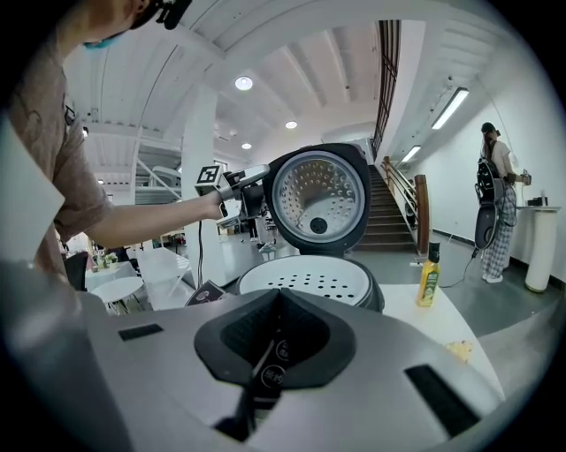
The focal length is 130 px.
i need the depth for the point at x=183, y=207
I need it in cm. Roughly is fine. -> Its depth is about 27 centimeters.
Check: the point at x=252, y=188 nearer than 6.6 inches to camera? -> nope
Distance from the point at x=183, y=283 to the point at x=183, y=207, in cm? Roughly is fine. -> Looks like 213 centimeters.
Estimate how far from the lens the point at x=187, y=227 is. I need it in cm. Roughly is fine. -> Close to 107 centimeters.
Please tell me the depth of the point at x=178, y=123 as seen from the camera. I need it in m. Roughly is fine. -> It's roughly 1.43 meters from the lens.
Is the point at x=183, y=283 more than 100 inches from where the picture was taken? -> nope
